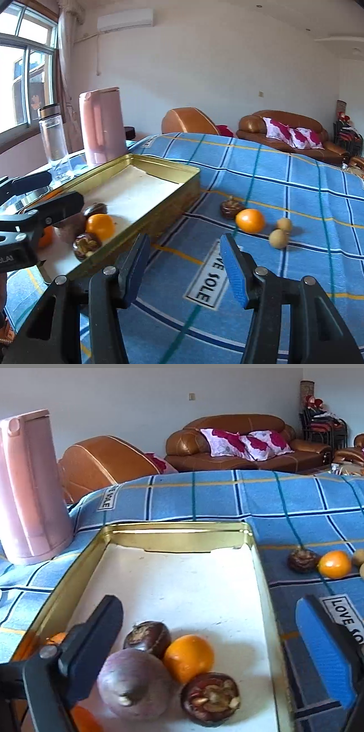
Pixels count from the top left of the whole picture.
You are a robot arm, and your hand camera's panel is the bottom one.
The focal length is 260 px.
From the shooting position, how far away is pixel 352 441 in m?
3.228

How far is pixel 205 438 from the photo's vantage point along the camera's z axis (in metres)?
2.428

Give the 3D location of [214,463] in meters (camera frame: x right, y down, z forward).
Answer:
(0.282, -0.760, 2.154)

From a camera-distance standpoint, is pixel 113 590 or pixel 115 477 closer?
pixel 113 590

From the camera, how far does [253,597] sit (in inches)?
10.34

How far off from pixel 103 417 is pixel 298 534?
240.8 cm

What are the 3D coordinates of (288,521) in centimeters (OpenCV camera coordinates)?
(17.4, -4.5, 39.2)

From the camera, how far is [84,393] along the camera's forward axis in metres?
1.964

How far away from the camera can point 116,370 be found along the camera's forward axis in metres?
2.017

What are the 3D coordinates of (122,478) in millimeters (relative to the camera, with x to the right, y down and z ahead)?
(-291, -341, 1189)

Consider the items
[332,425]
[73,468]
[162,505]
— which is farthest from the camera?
[332,425]

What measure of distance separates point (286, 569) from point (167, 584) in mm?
148

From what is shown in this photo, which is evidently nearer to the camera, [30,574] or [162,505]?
[30,574]

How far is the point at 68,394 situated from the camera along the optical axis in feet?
6.200

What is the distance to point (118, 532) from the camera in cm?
34.5

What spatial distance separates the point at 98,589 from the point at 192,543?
0.135 meters

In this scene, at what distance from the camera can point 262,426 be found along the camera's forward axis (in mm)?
2925

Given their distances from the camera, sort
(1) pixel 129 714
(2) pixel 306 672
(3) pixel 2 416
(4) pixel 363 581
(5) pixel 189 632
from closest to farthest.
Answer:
1. (1) pixel 129 714
2. (2) pixel 306 672
3. (5) pixel 189 632
4. (4) pixel 363 581
5. (3) pixel 2 416

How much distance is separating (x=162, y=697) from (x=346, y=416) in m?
4.579

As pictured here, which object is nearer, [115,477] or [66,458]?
[115,477]

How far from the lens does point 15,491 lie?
267mm

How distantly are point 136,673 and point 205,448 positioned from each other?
8.285 ft

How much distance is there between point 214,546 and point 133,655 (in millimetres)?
208
